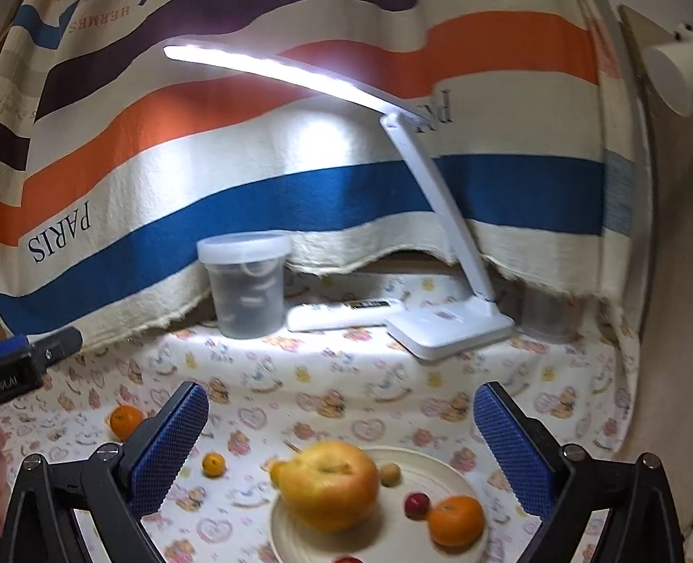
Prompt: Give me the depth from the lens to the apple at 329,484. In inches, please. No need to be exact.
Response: 8 inches

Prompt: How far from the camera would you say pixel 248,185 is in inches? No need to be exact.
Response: 14 inches

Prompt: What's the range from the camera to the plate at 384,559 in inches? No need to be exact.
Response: 7 inches

